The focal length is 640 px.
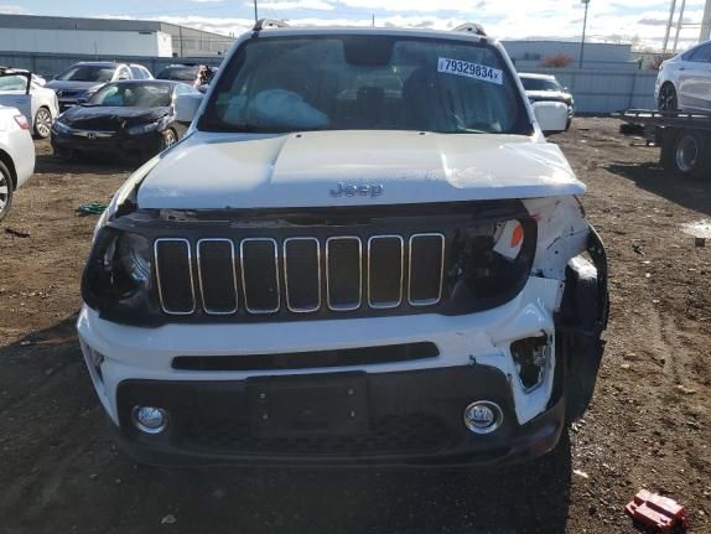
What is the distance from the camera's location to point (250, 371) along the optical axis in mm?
2209

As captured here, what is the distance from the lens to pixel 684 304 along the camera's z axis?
16.1 feet

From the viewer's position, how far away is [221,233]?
2.21 m

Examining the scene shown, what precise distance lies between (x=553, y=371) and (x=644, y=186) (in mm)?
9298

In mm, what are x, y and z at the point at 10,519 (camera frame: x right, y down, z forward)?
(-1379, 1010, 2617)

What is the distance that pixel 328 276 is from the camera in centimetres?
223

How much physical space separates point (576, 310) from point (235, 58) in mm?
2559

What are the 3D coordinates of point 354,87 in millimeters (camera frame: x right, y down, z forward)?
(-3, -1010, 3609)

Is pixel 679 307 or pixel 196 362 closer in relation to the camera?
pixel 196 362

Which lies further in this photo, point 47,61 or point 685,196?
point 47,61

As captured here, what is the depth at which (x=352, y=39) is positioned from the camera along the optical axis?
3.86 m

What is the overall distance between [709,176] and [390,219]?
10791 millimetres

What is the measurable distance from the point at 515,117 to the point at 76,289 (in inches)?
145

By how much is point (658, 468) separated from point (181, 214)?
2.34m

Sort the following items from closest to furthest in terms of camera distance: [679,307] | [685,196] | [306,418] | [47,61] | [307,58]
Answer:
[306,418]
[307,58]
[679,307]
[685,196]
[47,61]

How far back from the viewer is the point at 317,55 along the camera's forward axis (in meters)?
3.81

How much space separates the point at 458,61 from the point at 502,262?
5.96 ft

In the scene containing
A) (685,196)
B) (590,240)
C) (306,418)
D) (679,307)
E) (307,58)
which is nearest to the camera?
(306,418)

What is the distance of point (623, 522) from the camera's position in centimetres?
257

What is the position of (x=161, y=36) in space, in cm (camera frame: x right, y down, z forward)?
(-1875, -2229, 6236)

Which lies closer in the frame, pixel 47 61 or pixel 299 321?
pixel 299 321

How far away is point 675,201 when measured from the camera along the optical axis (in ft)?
30.2

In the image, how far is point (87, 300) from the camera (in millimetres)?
2408
